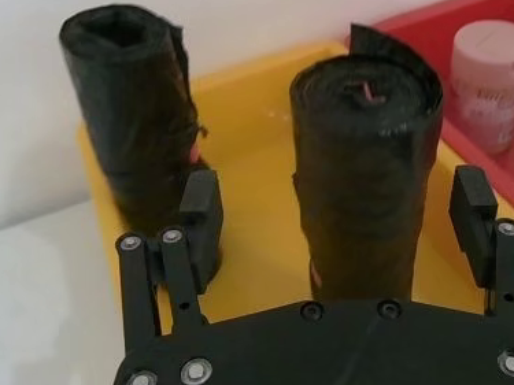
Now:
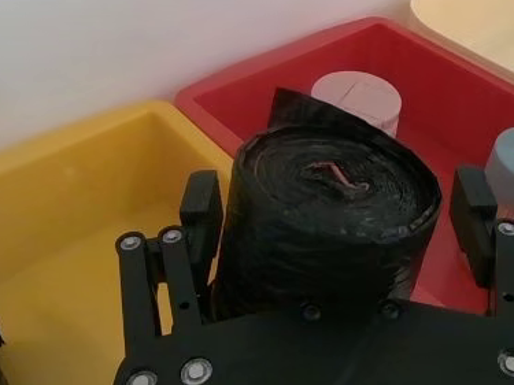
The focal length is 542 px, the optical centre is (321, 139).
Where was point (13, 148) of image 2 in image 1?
[226, 70]
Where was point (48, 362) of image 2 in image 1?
[241, 221]
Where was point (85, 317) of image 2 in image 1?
[267, 196]
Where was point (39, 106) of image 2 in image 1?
[245, 40]
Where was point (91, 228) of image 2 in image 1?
[275, 138]
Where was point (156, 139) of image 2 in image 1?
hidden
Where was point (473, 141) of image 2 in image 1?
out of view
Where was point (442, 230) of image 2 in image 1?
out of view
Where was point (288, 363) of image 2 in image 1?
on the gripper
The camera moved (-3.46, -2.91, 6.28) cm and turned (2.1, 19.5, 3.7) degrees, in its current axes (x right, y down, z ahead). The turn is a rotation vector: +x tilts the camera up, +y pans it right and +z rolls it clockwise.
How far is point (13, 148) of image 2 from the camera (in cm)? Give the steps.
Match in image 1: (226, 70)
Lens distortion: small
Without the rotation = (226, 70) rotated by (-2.1, -19.5, -3.7) degrees = (12, 96)
Shift in y = 96 - 148 = -52 px
Pixels from centre = 96 - 139 = -43 px
Depth = (focal length × move down - pixels from centre × move ahead) / shift = (542 × (-2.91) - (-43) × 6.28) / (-52) = (-1577.22 - (-270.04)) / (-52) = -1307.18 / (-52) = 25.1 cm
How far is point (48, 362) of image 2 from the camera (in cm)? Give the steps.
Match in image 1: (241, 221)
Lens distortion: small
Without the rotation = (241, 221) rotated by (-2.1, -19.5, -3.7) degrees = (40, 265)
Shift in y = 265 - 362 = -97 px
Pixels from centre = 265 - 139 = 126 px
Depth = (focal length × move down - pixels from centre × move ahead) / shift = (542 × (-2.91) - 126 × 6.28) / (-97) = (-1577.22 - 791.28) / (-97) = -2368.5 / (-97) = 24.4 cm
